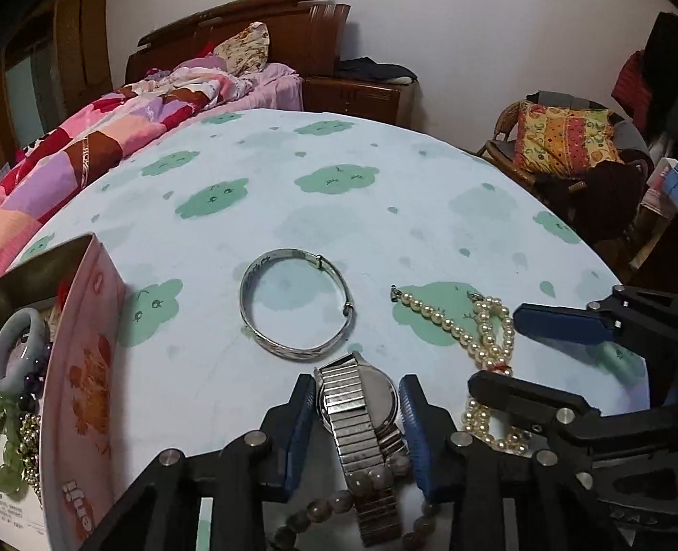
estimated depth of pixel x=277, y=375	0.127 metres.
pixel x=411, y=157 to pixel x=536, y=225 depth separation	0.069 metres.
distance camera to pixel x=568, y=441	0.063 metres.
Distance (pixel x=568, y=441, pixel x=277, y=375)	0.123 metres.
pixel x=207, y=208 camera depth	0.216 metres.
